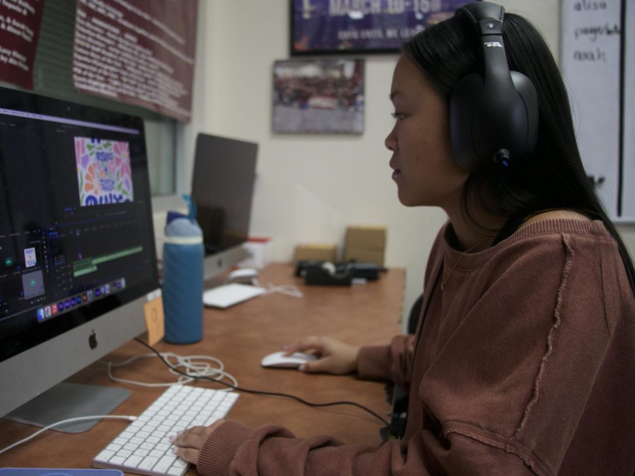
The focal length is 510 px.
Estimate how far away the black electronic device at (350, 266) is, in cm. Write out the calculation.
Opposite edges: (295, 266), (385, 271)
True span ≈ 34.4 cm
Span in the image = √((385 − 295)² + (271 − 266)²) = 90 px
Distance = focal length × true span / span in the image = 510 × 34.4 / 90 = 194.9 cm
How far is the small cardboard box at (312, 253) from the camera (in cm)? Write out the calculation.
Opposite edges: (293, 253), (337, 252)
True span ≈ 18.4 cm
Span in the image = √((337 − 293)² + (253 − 252)²) = 44 px
Distance = focal length × true span / span in the image = 510 × 18.4 / 44 = 213.3 cm
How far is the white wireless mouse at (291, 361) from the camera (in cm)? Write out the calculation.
Opposite edges: (263, 357), (315, 359)
True span ≈ 10.5 cm
Span in the image = √((315 − 263)² + (359 − 357)²) = 52 px
Distance = focal length × true span / span in the image = 510 × 10.5 / 52 = 103.0 cm
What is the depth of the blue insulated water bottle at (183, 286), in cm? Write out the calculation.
Opposite edges: (183, 213), (181, 344)
True span ≈ 29.2 cm
Span in the image = √((183 − 181)² + (344 − 213)²) = 131 px
Distance = focal length × true span / span in the image = 510 × 29.2 / 131 = 113.7 cm
